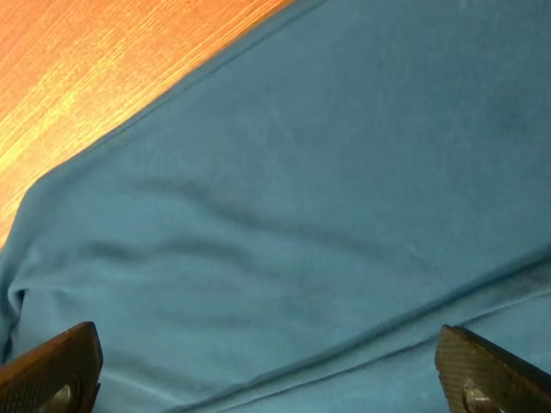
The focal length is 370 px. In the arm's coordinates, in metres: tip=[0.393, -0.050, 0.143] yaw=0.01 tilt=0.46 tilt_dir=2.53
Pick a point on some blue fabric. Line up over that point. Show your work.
Blue fabric: pixel (373, 187)
Going straight down, the gripper lands at: (368, 223)
Gap right in the picture ≈ 0.002 m
Gap up in the picture ≈ 0.024 m
Picture right, in the arm's axes = (cos(yaw), sin(yaw)) = (cos(0.01), sin(0.01)) = (1.000, 0.010)
Picture up, in the arm's axes = (-sin(yaw), cos(yaw)) = (-0.010, 1.000)
Move = gap right × picture right + gap up × picture up = 0.002 × (1.000, 0.010) + 0.024 × (-0.010, 1.000) = (0.002, 0.024) m
Goal = tip + move = (0.393, -0.050) + (0.002, 0.024) = (0.395, -0.026) m
Length of the move = √(0.002² + 0.024²) = 0.024 m
Lined up before the move (within 0.02 m)? 0.024 ≥ 0.02, so no
